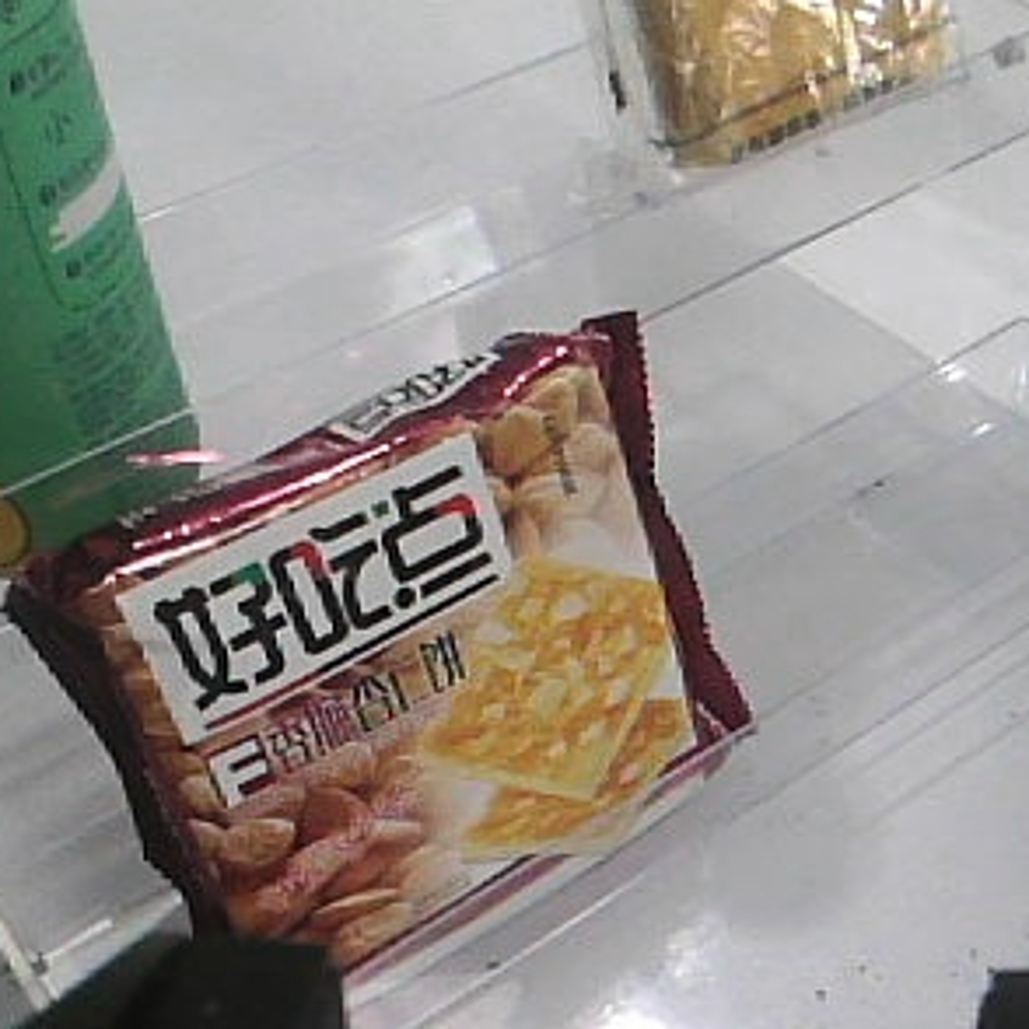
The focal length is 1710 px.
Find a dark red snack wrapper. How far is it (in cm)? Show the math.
Position in the image: (400, 666)
Edge pixels: (130, 801), (678, 535)
Size in pixels = sqrt((678 - 130)^2 + (801 - 535)^2) = 609 px
Real size ≈ 13.4 cm
Distance from the camera = focal length * real size / size in pixels = 1710 * 13.4 / 609 = 37.6 cm
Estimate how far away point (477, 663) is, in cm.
36.9
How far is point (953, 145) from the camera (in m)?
0.47
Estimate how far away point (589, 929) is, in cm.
41.7
